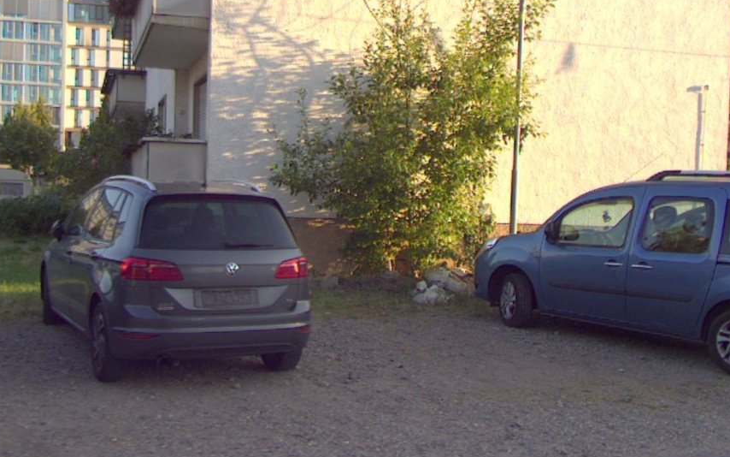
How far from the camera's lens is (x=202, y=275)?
20.6 feet

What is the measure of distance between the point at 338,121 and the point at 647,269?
21.0 feet

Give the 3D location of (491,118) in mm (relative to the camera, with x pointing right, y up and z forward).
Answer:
(1771, 1499, 12141)

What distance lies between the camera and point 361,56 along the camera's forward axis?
12.2 metres

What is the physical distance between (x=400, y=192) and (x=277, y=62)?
2.96m

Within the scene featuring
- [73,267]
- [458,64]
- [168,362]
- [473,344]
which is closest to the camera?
[73,267]

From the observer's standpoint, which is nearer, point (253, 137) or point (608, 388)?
point (608, 388)

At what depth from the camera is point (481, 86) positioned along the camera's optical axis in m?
13.3

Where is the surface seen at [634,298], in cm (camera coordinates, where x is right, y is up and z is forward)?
(276, -69, 902)

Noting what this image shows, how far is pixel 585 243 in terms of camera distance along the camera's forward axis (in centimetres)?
939

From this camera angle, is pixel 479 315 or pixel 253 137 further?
pixel 253 137

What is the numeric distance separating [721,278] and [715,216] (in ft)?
1.94

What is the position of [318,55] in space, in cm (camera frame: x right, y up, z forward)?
(-77, 273, 1379)

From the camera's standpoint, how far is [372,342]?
8.47m

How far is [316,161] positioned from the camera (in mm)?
13828

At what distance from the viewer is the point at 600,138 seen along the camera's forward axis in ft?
51.4

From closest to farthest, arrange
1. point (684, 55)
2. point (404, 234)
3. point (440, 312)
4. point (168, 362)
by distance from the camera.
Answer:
point (168, 362), point (440, 312), point (404, 234), point (684, 55)

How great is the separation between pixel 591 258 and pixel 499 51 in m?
6.28

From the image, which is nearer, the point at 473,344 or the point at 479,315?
the point at 473,344

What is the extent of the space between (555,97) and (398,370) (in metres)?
9.28

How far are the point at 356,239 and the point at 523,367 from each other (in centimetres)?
612

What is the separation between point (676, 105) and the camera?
16.2 m

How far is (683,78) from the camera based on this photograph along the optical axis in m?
16.2
